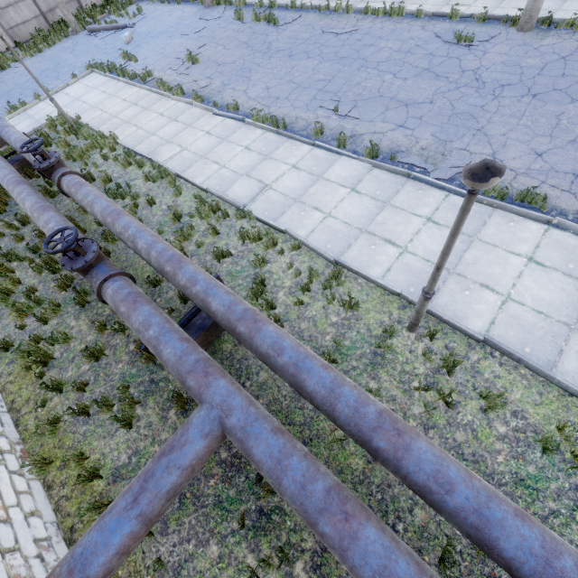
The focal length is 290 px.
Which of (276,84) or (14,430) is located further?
(276,84)

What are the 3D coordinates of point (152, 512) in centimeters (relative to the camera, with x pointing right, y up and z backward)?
(-164, -268, -347)

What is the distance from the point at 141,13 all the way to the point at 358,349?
27.2m

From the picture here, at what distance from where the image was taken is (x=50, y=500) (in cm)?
480

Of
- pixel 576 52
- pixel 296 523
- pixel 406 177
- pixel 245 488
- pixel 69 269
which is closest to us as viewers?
pixel 296 523

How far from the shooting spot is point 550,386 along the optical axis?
4.38 metres

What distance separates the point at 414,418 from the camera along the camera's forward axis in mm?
4484

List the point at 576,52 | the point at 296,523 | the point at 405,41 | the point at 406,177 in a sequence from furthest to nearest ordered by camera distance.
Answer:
the point at 405,41 → the point at 576,52 → the point at 406,177 → the point at 296,523

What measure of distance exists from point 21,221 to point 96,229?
2784 mm

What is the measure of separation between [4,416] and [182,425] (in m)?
4.47

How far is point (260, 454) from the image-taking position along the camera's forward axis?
346 centimetres

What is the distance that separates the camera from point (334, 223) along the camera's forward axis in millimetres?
6852

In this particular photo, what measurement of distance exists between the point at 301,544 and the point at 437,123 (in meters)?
9.96

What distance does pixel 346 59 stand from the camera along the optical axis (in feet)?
36.2

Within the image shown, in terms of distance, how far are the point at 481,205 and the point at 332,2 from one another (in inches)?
591

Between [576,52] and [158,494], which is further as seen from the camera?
[576,52]

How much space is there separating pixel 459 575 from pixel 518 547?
4.61 ft

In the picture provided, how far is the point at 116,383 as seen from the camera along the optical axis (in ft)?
18.7

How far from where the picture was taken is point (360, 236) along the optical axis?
6516 millimetres

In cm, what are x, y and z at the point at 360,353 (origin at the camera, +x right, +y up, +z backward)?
(128, -115, -515)

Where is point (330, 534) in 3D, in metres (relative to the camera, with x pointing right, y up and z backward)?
(0.43, -2.54, -2.99)

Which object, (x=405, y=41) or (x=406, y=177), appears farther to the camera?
(x=405, y=41)

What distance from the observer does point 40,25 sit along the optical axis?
21500 mm
